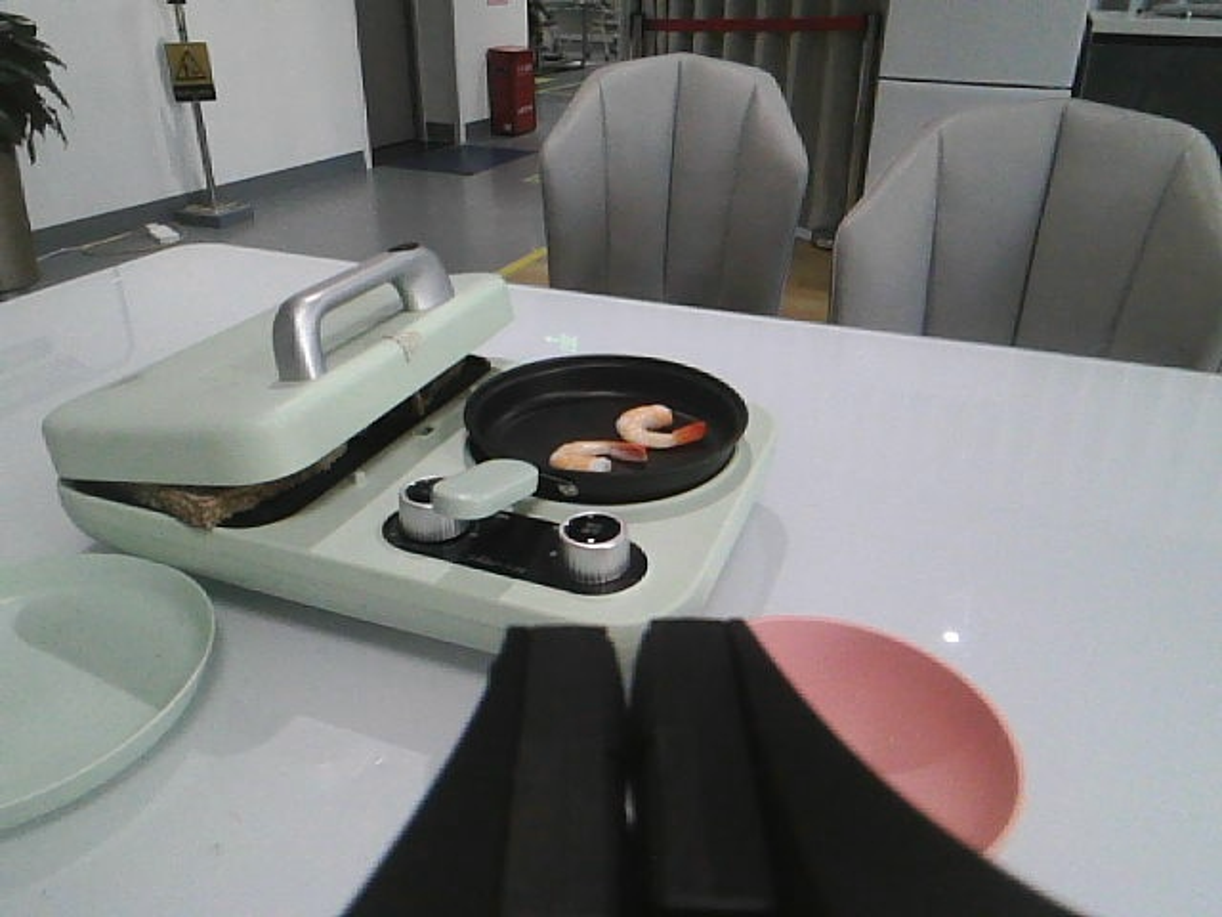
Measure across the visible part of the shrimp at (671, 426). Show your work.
True size ≈ 5.2 cm
Edges: (617, 426), (705, 426)
Size in pixels = 705 − 617 = 88 px
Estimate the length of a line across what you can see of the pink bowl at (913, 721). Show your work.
True size ≈ 11.6 cm
Edges: (799, 618), (1016, 811)
Size in pixels = √((1016 − 799)² + (811 − 618)²) = 290 px
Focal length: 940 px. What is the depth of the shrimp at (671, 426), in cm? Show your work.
Distance = focal length × true size / size in pixels = 940 × 5.2 / 88 = 55.5 cm
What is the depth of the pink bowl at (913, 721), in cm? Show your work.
Distance = focal length × true size / size in pixels = 940 × 11.6 / 290 = 37.6 cm
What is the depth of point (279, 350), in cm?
46.5
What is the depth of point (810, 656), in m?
0.409
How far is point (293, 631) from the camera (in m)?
0.481
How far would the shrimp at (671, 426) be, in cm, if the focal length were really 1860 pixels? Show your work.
Distance = focal length × true size / size in pixels = 1860 × 5.2 / 88 = 109.9 cm
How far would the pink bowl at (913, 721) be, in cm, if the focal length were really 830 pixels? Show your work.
Distance = focal length × true size / size in pixels = 830 × 11.6 / 290 = 33.2 cm
